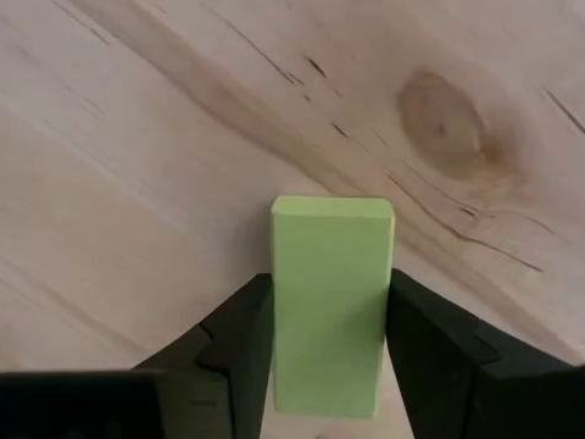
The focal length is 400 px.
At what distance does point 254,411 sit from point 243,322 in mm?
20

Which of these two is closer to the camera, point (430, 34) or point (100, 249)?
point (430, 34)

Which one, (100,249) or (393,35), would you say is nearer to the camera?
(393,35)

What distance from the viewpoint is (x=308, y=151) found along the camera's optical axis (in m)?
0.10

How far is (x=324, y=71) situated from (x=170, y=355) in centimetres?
6.7

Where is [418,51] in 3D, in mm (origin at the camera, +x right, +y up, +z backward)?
(28, 37, -86)

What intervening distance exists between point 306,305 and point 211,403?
51 mm

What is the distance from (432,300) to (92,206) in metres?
0.09

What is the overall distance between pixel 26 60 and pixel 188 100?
0.129 ft

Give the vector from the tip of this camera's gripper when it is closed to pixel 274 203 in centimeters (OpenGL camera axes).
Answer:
(-1.5, 2.3, 1.3)

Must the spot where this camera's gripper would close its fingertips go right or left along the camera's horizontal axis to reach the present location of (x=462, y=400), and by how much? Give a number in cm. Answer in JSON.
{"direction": "right", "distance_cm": 1.7}

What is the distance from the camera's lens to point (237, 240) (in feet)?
0.34

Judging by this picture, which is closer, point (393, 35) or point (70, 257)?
point (393, 35)

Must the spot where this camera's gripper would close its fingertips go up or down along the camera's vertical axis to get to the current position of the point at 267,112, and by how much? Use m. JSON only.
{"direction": "up", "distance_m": 0.044}

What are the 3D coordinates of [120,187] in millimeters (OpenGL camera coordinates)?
(-44, 8, -101)

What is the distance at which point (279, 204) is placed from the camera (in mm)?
96

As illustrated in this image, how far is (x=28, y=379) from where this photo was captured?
35mm

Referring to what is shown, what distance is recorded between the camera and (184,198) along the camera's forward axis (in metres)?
0.10

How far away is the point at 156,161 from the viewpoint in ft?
0.32

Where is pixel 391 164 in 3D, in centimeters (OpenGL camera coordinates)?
(2.4, 1.3, -9.5)

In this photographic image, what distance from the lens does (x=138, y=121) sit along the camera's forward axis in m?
0.10

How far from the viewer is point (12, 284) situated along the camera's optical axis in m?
0.11

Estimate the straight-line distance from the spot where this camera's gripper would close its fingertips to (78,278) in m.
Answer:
0.07

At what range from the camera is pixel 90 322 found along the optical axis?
0.381 feet
